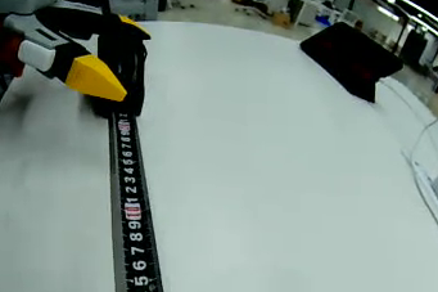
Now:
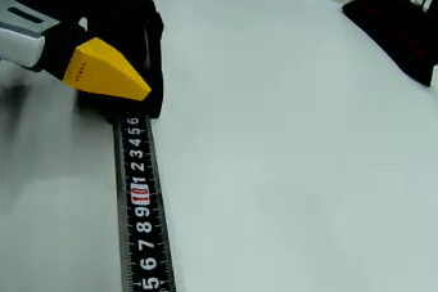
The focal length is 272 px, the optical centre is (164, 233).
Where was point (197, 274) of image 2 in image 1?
[163, 208]
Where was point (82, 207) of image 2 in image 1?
[83, 168]
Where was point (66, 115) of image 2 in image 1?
[72, 113]
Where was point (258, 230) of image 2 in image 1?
[210, 185]
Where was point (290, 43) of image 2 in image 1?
[248, 73]
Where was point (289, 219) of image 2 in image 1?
[234, 180]
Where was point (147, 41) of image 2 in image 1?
[136, 61]
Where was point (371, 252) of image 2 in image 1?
[306, 207]
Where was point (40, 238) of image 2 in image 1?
[49, 186]
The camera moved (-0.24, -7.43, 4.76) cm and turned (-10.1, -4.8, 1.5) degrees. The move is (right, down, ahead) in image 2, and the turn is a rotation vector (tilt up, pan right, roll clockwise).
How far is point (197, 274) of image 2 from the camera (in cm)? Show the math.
Match in image 1: (163, 208)
Lens distortion: small
Corrected for the turn = (163, 208) rotated by (10.1, 4.8, -1.5) degrees = (185, 158)
Shift in y = 158 - 274 = -116 px
Pixels from centre = 158 - 233 = -75 px
Depth = (focal length × move down - pixels from centre × move ahead) / shift = (272 × (-7.43) - (-75) × 4.76) / (-116) = (-2020.96 - (-357)) / (-116) = -1663.96 / (-116) = 14.3 cm
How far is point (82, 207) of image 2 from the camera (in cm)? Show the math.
Match in image 1: (83, 168)
Lens distortion: too large to triangulate
Estimated depth ≈ 15.9 cm
